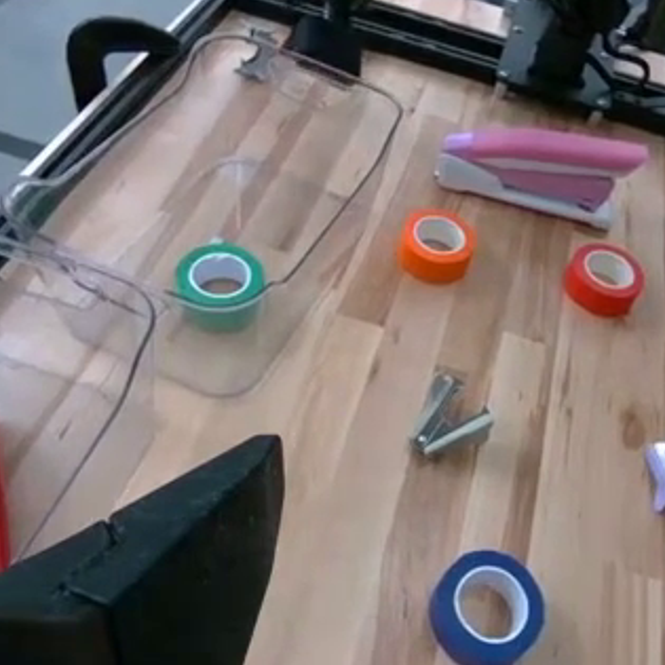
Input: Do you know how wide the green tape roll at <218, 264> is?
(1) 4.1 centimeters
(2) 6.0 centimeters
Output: (2)
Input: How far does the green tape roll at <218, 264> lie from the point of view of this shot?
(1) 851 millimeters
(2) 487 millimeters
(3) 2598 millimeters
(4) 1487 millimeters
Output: (2)
